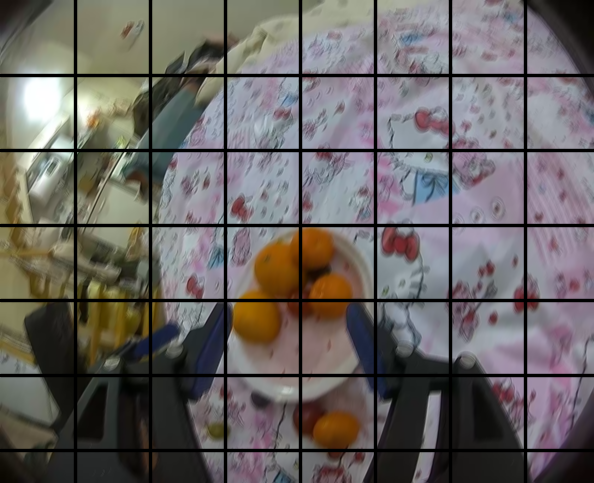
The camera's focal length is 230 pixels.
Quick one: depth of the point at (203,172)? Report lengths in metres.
about 0.48 m
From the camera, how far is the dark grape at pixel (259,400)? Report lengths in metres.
about 0.23 m
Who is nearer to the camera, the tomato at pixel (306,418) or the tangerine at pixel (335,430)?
the tangerine
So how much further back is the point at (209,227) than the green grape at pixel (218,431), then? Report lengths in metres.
about 0.19 m
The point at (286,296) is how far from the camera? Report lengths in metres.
about 0.25 m
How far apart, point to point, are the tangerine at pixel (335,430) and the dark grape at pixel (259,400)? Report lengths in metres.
about 0.11 m
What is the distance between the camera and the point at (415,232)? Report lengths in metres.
about 0.19 m
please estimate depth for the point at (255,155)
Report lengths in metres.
about 0.43 m
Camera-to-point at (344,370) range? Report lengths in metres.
about 0.18 m
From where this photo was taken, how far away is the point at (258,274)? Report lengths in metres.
about 0.26 m
